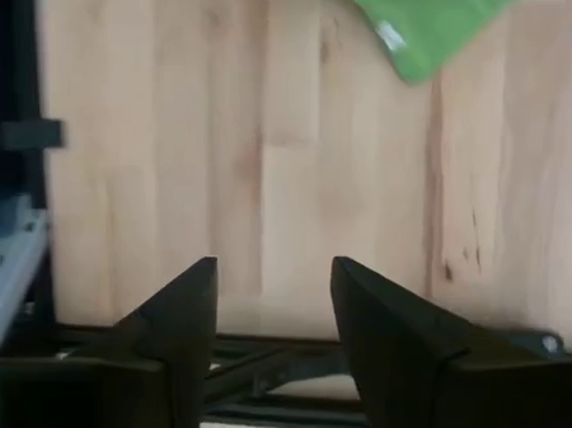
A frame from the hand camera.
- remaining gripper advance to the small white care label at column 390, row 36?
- 25.1 cm
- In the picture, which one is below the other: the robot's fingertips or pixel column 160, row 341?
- Pixel column 160, row 341
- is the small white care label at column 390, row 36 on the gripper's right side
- Yes
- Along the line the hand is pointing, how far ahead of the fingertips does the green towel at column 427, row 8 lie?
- 25.2 cm
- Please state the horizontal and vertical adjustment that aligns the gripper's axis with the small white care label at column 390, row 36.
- 10.6 cm right; 6.5 cm up
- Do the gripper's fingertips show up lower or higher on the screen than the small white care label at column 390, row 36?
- Lower
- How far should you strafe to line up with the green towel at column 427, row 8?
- 13.2 cm right
